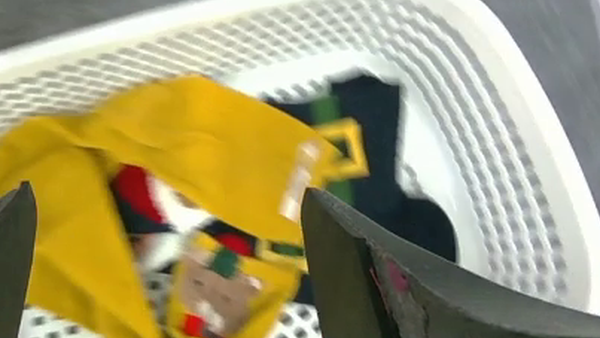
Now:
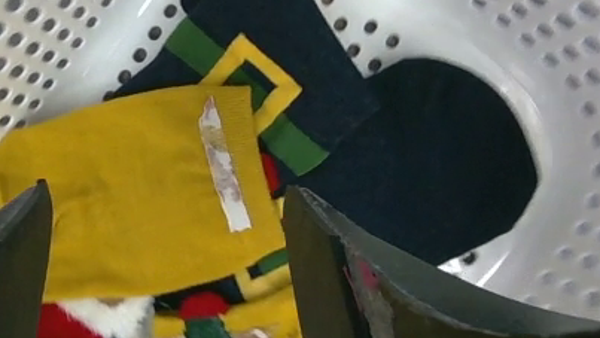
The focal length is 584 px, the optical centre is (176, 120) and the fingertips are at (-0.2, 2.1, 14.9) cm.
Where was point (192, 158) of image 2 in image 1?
[286, 160]
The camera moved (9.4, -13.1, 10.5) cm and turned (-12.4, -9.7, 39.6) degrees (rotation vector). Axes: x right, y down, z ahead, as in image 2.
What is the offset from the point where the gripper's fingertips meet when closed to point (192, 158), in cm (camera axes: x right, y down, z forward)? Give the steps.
In image 1: (286, 160)
Lens distortion: small
With the camera's turn undone = (286, 160) rotated by (12.4, 9.7, -39.6) degrees = (345, -79)
Disparity in y = -79 - 158 = -237 px
Pixels from centre = -79 - 120 = -199 px
Depth = (focal length * move down - pixels from centre * move ahead) / disparity = (584 * (-13.1) - (-199) * 10.5) / (-237) = (-7650.4 - (-2089.5)) / (-237) = -5560.9 / (-237) = 23.5 cm
Right of the camera = (x - centre x) * depth / focal length = (192 - 176) * 23.5 / 584 = 0.6 cm
Down from the camera = (y - centre y) * depth / focal length = (158 - 120) * 23.5 / 584 = 1.5 cm
Offset = (right, down, depth) - fingertips = (0.6, 1.5, 23.5) - (-0.2, 2.1, 14.9) = (0.8, -0.6, 8.6) cm
Between the fingers? no
